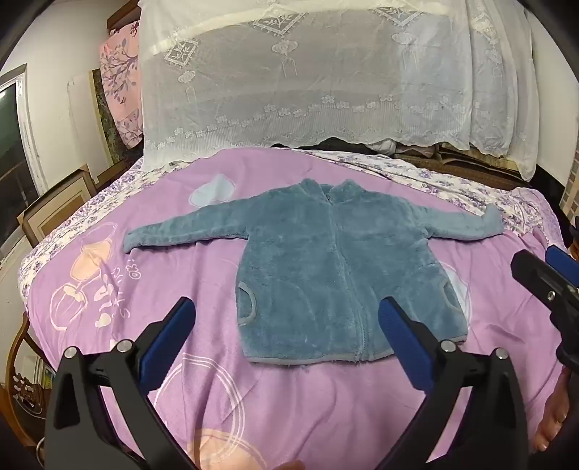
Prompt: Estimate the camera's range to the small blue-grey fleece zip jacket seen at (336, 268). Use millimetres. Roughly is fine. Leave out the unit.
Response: 346

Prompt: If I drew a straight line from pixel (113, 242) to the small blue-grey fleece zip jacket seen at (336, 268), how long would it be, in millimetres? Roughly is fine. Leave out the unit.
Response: 528

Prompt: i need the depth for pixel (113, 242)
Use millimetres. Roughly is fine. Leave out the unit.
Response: 440

